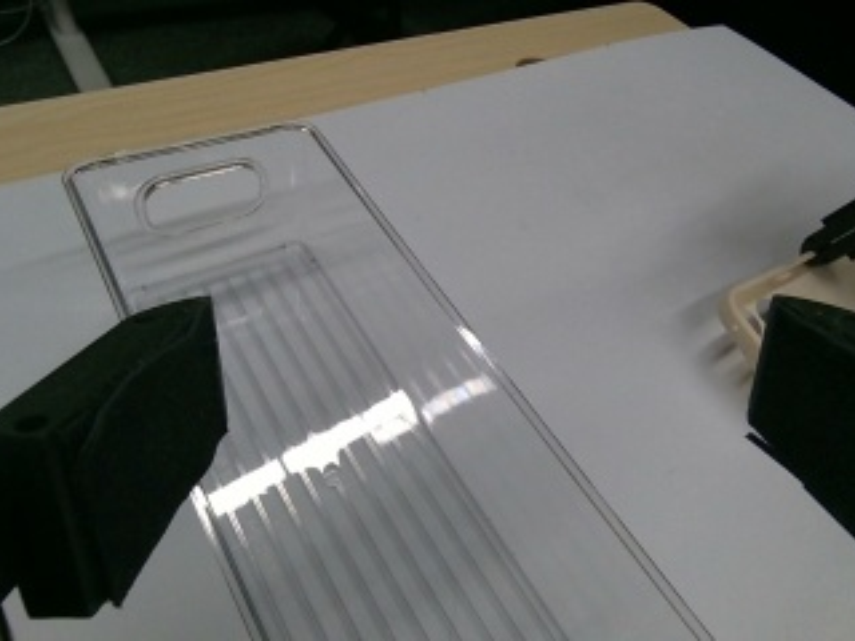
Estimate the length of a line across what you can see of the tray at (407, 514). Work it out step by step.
Real span ~ 14.7 cm
Edges: (211, 542), (475, 337)
Span in pixels = sqrt((475 - 211)**2 + (542 - 337)**2) = 334 px
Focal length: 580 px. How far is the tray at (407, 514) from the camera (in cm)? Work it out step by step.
Distance = focal length * real span / span in pixels = 580 * 14.7 / 334 = 25.5 cm
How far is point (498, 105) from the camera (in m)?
0.43
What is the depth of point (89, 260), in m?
0.28
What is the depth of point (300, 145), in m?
0.26
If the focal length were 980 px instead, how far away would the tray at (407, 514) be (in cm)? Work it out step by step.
Distance = focal length * real span / span in pixels = 980 * 14.7 / 334 = 43.1 cm
